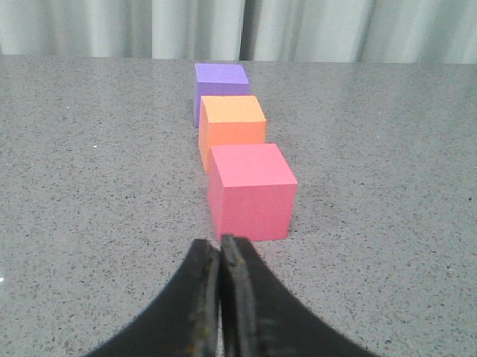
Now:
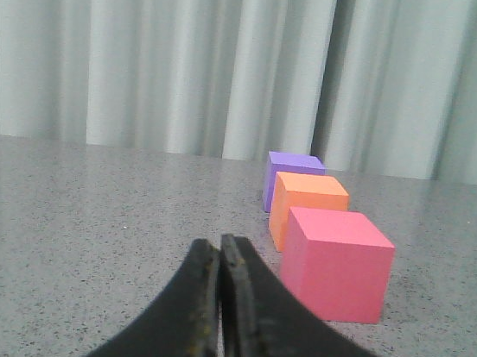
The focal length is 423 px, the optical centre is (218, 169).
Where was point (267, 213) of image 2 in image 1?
[197, 129]
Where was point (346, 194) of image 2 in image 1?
[264, 119]
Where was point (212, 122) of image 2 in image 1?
[136, 19]
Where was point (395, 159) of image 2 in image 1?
[322, 43]
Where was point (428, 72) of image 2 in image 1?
out of view
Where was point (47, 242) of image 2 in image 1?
out of view
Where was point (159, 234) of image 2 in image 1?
[94, 171]
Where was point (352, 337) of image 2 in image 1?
[264, 255]
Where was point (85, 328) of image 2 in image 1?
[38, 285]
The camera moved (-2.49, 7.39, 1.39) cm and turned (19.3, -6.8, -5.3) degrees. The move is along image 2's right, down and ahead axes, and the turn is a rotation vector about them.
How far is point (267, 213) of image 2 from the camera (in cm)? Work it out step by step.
Match in image 1: (197, 129)
Lens distortion: small
Without the rotation = (197, 129) rotated by (-19.3, 6.8, 5.3) degrees = (245, 274)
Shift in y = 274 − 213 = 61 px
Pixels from centre = 274 − 169 = 105 px
Depth = (focal length × move down − pixels from centre × move ahead) ÷ shift = (423 × 7.39 − 105 × 1.39) ÷ 61 = (3125.97 − 145.95) ÷ 61 = 2980.02 ÷ 61 = 48.9 cm
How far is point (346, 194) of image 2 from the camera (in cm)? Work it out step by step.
Match in image 1: (264, 119)
Lens distortion: small
Without the rotation = (264, 119) rotated by (-19.3, 6.8, 5.3) degrees = (315, 271)
Shift in y = 271 − 194 = 77 px
Pixels from centre = 271 − 169 = 102 px
Depth = (focal length × move down − pixels from centre × move ahead) ÷ shift = (423 × 7.39 − 102 × 1.39) ÷ 77 = (3125.97 − 141.78) ÷ 77 = 2984.19 ÷ 77 = 38.8 cm
